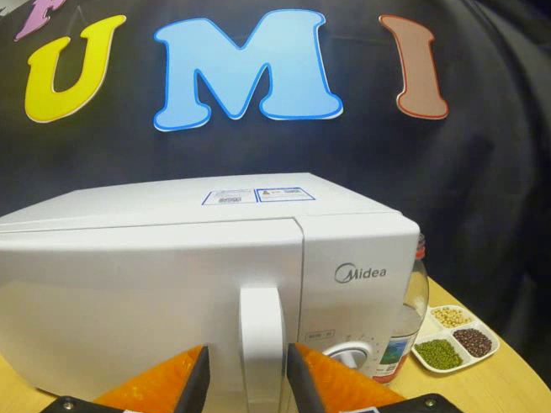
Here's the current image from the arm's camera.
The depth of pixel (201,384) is 96 millimeters.
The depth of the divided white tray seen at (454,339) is 276 millimeters.
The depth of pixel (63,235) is 116 millimeters.
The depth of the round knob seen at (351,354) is 144 millimeters.
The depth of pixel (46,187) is 473 millimeters.
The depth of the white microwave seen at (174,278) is 119 millimeters.
